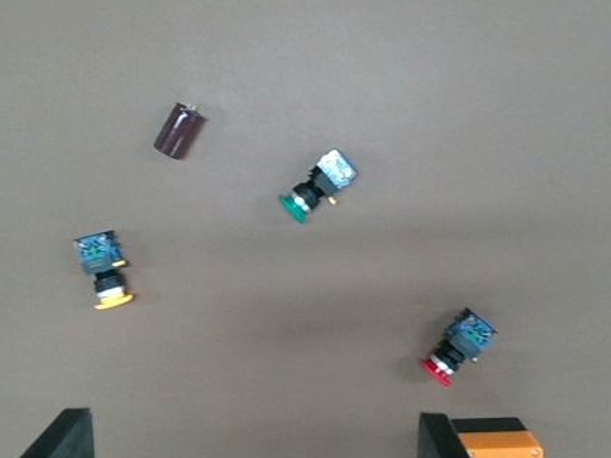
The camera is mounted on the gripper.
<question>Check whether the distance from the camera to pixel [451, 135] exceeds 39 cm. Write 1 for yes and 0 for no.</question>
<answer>1</answer>
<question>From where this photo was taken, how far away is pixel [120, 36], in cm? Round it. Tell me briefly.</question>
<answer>Measured from the camera, pixel [120, 36] is 56 cm away.</answer>
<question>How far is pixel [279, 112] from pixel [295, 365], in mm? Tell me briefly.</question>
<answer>Pixel [279, 112] and pixel [295, 365] sit about 271 mm from each other.</answer>
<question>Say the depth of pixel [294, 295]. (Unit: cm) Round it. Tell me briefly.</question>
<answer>The distance from the camera to pixel [294, 295] is 59 cm.</answer>
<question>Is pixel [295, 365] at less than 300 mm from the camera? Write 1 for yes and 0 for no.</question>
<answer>0</answer>
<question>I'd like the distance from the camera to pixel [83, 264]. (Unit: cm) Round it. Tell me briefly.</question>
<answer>Measured from the camera, pixel [83, 264] is 56 cm away.</answer>
